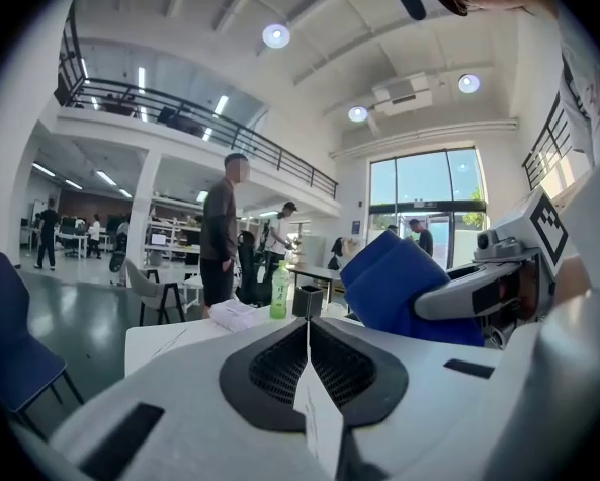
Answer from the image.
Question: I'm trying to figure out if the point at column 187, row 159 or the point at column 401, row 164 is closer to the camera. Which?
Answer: the point at column 187, row 159

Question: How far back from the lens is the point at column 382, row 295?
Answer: 0.4 feet

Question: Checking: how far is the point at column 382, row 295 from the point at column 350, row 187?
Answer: 18.7 feet

